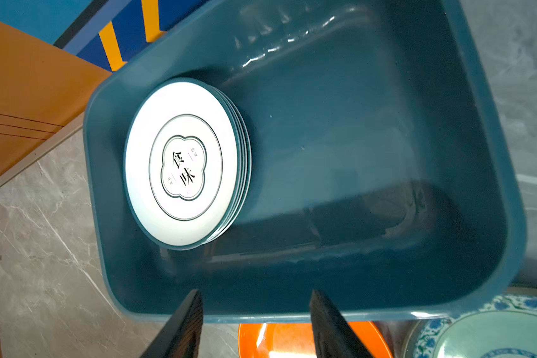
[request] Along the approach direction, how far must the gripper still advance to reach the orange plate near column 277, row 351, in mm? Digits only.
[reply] 71
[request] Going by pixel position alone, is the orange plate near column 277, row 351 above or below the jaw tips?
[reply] below
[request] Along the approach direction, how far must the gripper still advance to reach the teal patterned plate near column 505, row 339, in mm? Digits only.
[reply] 31
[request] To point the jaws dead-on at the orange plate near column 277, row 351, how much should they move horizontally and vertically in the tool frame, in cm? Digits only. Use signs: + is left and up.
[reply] (-2.5, -18.1)
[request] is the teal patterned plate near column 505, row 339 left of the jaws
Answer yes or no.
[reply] no
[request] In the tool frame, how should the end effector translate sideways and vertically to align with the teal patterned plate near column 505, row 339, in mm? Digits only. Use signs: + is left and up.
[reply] (-192, -89)
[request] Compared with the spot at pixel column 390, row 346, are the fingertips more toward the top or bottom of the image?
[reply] top
